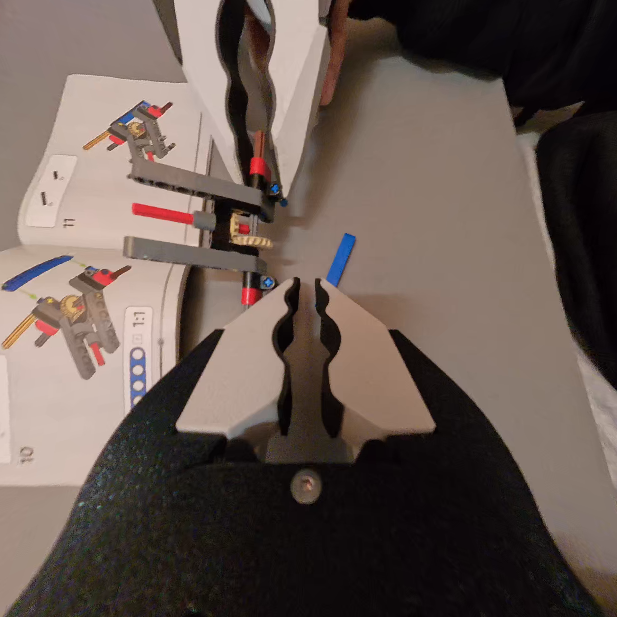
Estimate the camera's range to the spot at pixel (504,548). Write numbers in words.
Forty-three millimetres.
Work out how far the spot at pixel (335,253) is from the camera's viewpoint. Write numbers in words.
One hundred seventy-six millimetres.
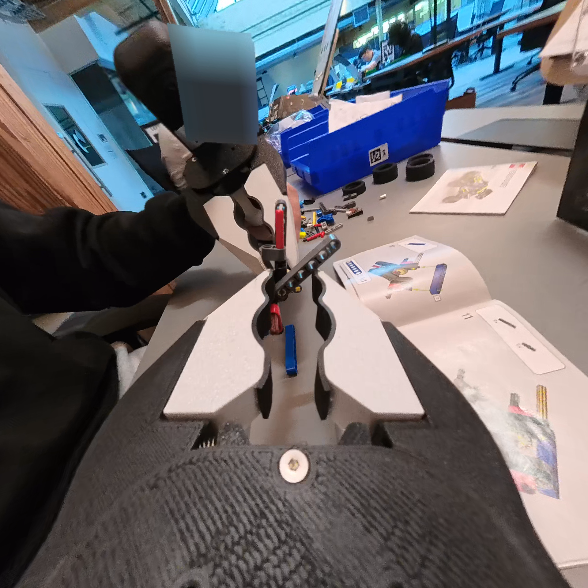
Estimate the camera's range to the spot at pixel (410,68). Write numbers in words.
Two thousand six hundred ninety-one millimetres.
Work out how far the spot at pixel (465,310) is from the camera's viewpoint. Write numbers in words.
One hundred ninety-six millimetres.
